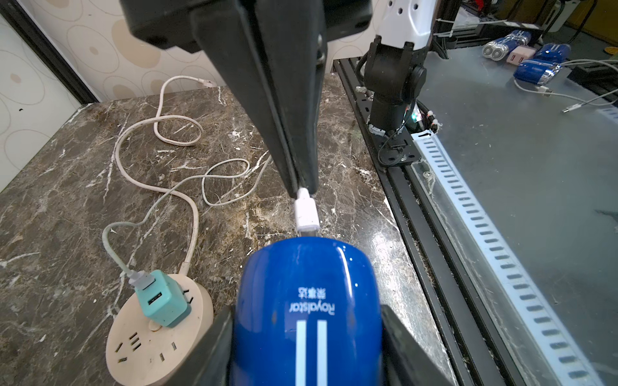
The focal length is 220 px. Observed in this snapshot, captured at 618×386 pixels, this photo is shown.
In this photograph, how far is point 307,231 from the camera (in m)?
0.100

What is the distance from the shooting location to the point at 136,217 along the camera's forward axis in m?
0.357

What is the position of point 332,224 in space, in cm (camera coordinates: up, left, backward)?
(-4.6, -3.9, -32.4)

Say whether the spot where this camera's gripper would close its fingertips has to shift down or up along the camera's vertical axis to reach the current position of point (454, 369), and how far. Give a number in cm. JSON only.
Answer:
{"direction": "down", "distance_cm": 12.1}

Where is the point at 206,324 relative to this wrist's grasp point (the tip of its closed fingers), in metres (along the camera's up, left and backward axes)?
(-0.090, 0.113, -0.149)

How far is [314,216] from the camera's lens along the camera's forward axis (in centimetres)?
10.2

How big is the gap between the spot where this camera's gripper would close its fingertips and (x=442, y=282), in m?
0.246

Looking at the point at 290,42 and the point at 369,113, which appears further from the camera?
the point at 369,113

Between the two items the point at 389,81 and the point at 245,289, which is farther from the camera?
the point at 389,81

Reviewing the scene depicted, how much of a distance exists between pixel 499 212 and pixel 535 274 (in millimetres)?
82

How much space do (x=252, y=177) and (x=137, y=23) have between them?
31.4 cm

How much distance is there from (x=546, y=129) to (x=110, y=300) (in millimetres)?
753

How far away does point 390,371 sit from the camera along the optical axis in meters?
0.074

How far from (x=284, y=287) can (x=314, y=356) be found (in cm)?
2.1

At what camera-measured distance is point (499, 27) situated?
0.603 metres

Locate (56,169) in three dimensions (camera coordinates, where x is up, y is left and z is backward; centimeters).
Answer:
(4.3, 51.1, -44.0)

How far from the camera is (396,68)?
317mm

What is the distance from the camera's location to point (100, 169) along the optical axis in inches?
16.96

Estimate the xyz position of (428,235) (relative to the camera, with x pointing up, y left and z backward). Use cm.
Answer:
(-5.7, -17.1, -30.5)

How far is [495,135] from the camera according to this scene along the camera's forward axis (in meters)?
0.403

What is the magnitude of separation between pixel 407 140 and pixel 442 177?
0.089 metres

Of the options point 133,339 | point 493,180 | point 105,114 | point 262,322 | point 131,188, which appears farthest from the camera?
point 105,114

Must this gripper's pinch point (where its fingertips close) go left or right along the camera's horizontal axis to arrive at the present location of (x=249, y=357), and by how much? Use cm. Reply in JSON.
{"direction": "left", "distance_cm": 1.9}

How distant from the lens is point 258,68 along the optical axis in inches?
3.25

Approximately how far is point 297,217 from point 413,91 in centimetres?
32.9

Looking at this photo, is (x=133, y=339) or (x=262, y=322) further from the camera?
(x=133, y=339)

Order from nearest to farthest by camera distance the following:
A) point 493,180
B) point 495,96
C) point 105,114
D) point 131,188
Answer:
point 493,180 < point 131,188 < point 495,96 < point 105,114
